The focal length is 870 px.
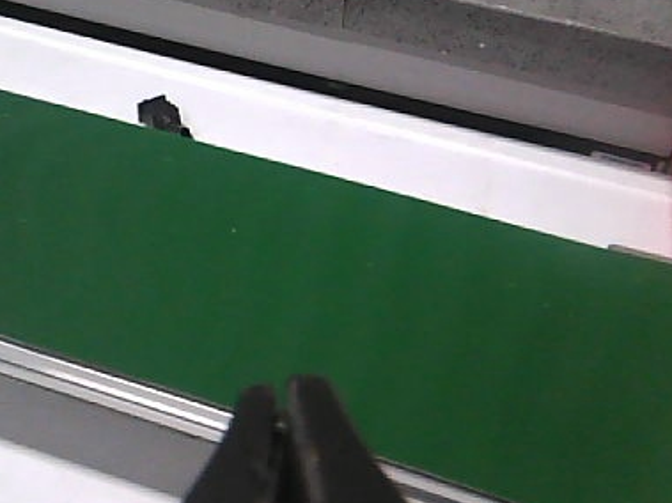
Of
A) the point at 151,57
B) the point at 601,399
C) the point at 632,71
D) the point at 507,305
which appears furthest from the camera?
the point at 151,57

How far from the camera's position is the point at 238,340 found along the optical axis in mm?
347

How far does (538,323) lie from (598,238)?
6.87 inches

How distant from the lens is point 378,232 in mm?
402

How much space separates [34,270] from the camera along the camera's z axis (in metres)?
0.360

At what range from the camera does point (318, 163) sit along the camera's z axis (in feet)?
1.804

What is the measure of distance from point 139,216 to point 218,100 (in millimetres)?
215

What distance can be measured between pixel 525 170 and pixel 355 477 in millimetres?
502

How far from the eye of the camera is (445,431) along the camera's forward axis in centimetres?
33.0

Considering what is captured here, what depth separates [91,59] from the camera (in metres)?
0.604

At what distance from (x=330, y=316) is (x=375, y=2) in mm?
254

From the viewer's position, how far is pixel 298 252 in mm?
387

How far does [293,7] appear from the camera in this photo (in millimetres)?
557

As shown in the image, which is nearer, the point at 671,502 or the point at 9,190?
the point at 671,502

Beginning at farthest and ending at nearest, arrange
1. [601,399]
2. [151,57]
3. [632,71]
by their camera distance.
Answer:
[151,57], [632,71], [601,399]

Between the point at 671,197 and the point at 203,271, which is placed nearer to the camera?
the point at 203,271

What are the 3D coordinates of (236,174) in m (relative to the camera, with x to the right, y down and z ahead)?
(-0.048, -0.037, 0.419)

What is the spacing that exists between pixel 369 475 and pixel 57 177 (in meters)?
0.346

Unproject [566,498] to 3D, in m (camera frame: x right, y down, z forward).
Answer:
(0.080, 0.086, 0.318)

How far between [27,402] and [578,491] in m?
0.215

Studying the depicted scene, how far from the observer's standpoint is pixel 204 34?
60.4 cm

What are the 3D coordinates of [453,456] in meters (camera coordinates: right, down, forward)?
(0.042, 0.073, 0.323)

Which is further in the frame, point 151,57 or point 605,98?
point 151,57
